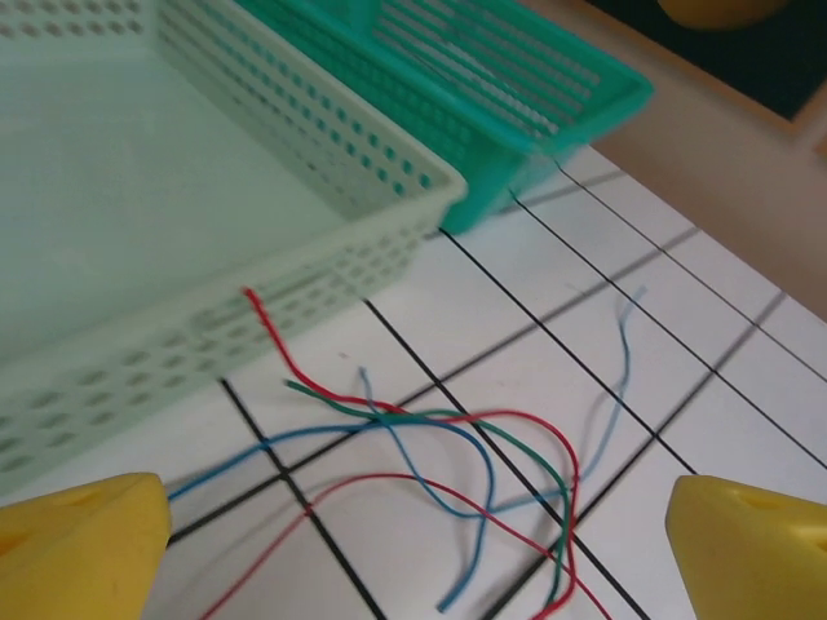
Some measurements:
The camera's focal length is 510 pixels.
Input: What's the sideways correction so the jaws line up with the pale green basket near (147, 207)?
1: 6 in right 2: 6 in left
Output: 2
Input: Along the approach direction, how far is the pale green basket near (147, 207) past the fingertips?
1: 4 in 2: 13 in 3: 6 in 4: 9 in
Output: 4
